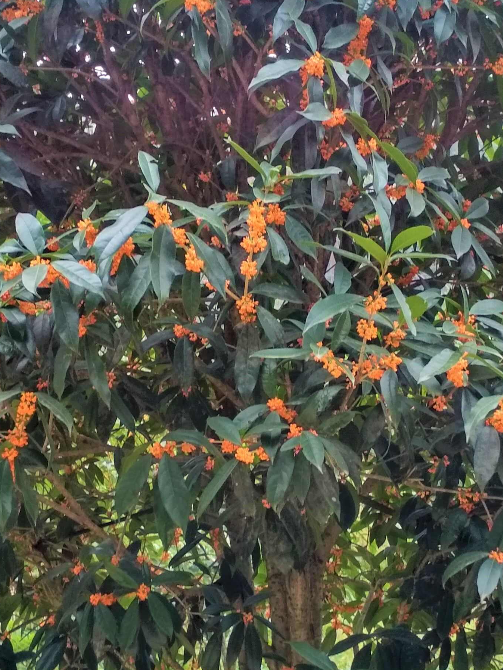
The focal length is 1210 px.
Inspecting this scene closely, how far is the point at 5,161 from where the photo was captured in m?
1.67

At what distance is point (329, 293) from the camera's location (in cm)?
169

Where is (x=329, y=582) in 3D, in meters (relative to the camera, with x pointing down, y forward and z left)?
(0.48, 2.33, -0.15)

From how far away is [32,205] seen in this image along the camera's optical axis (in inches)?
73.9

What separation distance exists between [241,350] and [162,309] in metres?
0.20

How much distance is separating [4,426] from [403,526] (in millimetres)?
674

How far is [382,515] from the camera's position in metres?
2.12

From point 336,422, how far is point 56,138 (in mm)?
715

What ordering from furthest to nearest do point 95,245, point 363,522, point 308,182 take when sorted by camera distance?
1. point 363,522
2. point 308,182
3. point 95,245

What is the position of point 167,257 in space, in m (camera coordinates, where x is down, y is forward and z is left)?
(-0.09, 1.36, 0.09)

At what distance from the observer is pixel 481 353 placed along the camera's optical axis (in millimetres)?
1444

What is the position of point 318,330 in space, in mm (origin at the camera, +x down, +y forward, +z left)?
(-5, 1421, -78)

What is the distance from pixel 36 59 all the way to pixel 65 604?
2.56ft

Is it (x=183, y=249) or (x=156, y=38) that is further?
(x=156, y=38)

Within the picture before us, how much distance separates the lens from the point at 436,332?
1.42 metres

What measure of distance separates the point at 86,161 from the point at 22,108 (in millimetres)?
204

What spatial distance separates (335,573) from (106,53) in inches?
44.3

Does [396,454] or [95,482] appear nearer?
[396,454]

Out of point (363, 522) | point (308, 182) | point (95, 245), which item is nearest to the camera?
point (95, 245)

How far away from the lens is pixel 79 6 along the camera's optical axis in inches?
64.0

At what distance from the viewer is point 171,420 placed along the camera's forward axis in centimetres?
175

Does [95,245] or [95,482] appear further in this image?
[95,482]

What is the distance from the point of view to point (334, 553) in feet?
7.54
